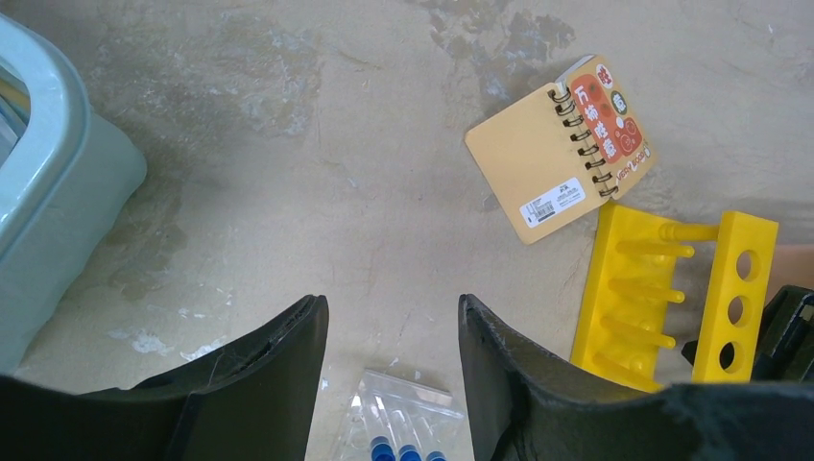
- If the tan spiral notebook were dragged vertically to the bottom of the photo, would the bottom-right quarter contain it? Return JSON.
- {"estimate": "yes"}
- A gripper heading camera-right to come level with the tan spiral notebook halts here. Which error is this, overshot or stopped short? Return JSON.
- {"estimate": "stopped short"}
